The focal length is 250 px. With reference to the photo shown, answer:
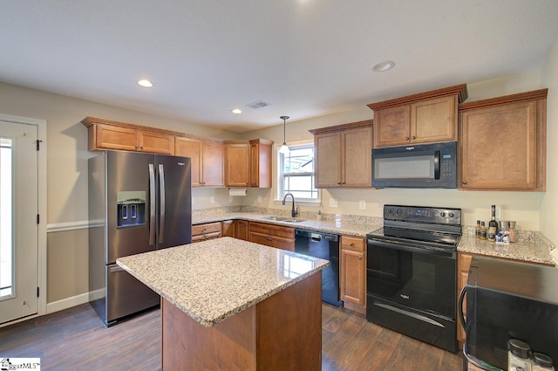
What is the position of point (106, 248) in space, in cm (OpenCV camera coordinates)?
(-181, 66, 266)

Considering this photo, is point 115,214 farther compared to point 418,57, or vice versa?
point 115,214

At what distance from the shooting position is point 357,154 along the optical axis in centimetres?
317

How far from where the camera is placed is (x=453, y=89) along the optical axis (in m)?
2.36

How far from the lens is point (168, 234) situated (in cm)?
308

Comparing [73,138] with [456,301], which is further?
[73,138]

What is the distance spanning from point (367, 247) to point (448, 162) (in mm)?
1146

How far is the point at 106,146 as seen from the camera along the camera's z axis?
3.01m

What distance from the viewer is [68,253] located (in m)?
3.04

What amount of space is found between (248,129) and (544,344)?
4.54 metres

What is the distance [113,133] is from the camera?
3.07 meters

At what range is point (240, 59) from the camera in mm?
2152

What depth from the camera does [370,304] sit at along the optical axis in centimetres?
266

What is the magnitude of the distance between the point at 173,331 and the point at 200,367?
1.09 feet

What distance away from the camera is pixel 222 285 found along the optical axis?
1.31m

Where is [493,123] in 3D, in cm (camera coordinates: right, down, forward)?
(195, -56, 231)

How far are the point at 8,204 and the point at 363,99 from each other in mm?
4081

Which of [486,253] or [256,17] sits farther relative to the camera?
[486,253]

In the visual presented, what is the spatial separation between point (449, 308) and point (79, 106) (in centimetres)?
450

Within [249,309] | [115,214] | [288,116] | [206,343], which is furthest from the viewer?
[288,116]

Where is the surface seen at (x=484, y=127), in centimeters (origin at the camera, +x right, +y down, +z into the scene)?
(190, -53, 235)

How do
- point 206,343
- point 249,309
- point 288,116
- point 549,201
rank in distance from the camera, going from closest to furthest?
1. point 249,309
2. point 206,343
3. point 549,201
4. point 288,116

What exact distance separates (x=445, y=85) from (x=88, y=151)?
4.19 metres
